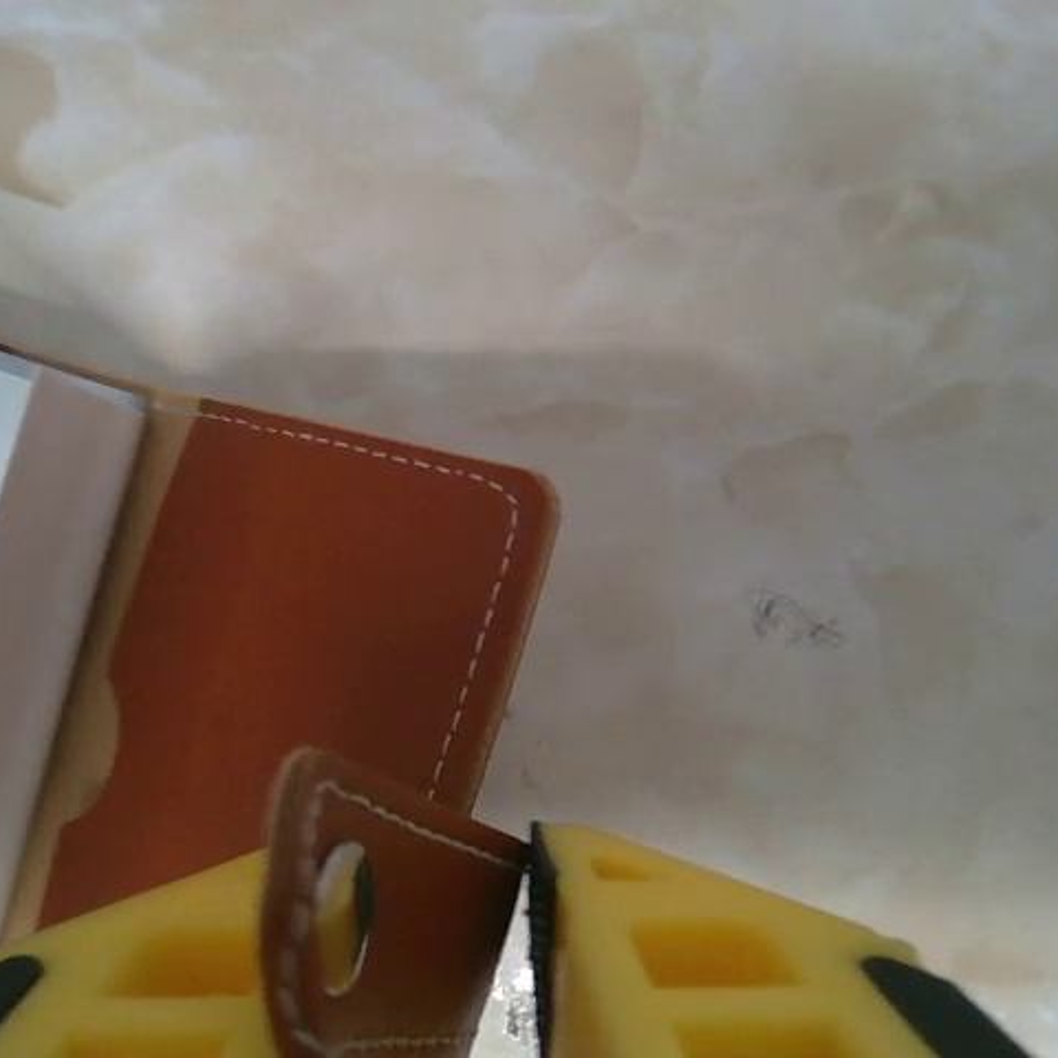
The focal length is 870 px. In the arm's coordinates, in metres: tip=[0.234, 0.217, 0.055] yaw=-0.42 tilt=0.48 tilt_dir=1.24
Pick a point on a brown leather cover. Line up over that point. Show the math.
Brown leather cover: at (446, 876)
Going straight down, the gripper lands at: (455, 866)
Gap right in the image ≈ 0.000 m
Gap up in the image ≈ 0.004 m
Image right, in the arm's axes = (cos(yaw), sin(yaw)) = (cos(-0.42), sin(-0.42)) = (0.913, -0.408)
Image up, in the arm's axes = (-sin(yaw), cos(yaw)) = (0.408, 0.913)
Move = gap right · image right + gap up · image up = 0.000 · (0.913, -0.408) + 0.004 · (0.408, 0.913) = (0.002, 0.004) m
Goal = tip + move = (0.234, 0.217) + (0.002, 0.004) = (0.236, 0.221) m
Length of the move = √(0.002² + 0.004²) = 0.004 m
Lined up to begin with (within 0.02 m)? 0.004 < 0.02, so yes
